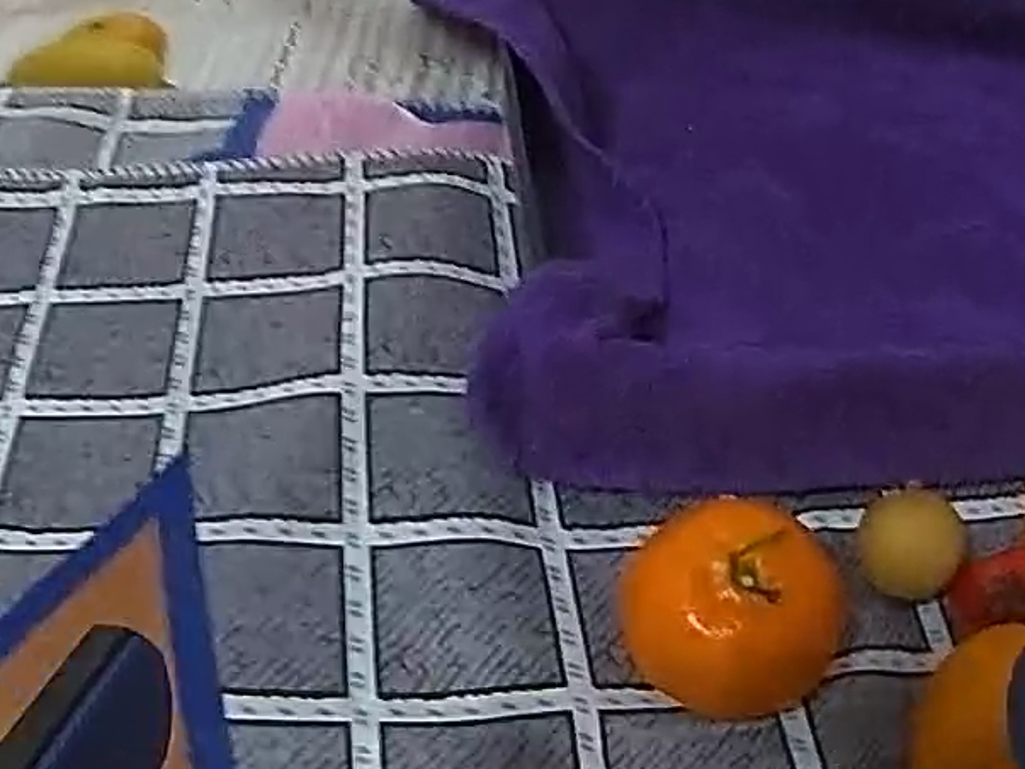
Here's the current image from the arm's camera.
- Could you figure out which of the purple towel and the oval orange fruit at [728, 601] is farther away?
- The purple towel, it's more distant.
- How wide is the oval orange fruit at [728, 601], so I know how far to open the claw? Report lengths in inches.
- I'd put it at 1.7 inches.
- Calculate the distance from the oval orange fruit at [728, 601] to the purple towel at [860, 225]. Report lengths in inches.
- Just about 6.4 inches.
